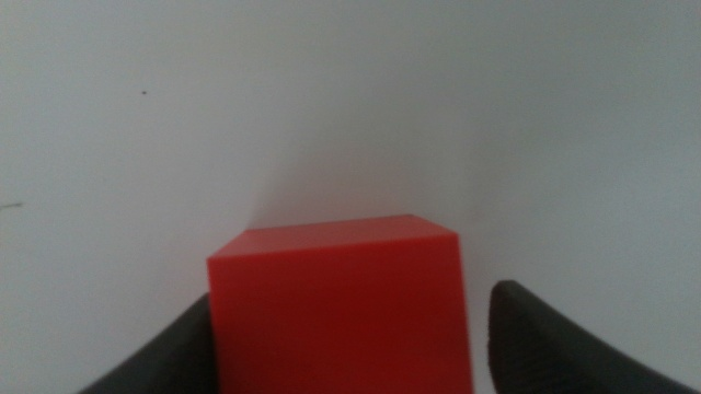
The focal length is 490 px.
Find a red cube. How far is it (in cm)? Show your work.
Location: (340, 319)
Opposite edges: (212, 320), (464, 302)
Span in pixels = sqrt((464 - 212)^2 + (320 - 302)^2) = 253 px
True span: about 5.3 cm
Depth = focal length * true span / span in pixels = 490 * 5.3 / 253 = 10.3 cm
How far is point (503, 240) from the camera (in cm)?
16.1
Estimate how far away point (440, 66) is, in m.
0.161
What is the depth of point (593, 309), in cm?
16.2
